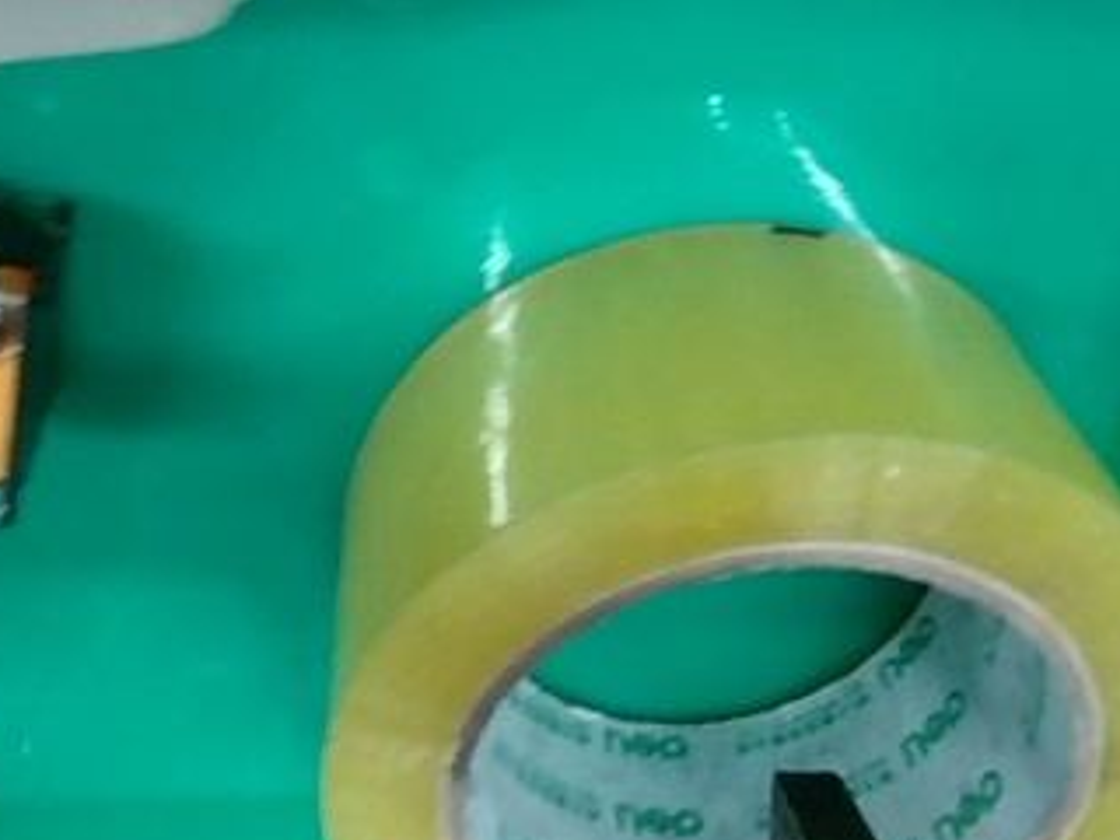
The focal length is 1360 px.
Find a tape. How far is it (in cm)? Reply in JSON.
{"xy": [768, 645], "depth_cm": 22.2}
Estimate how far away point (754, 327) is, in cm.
16.3
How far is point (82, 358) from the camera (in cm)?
18.8
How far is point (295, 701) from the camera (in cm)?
22.2
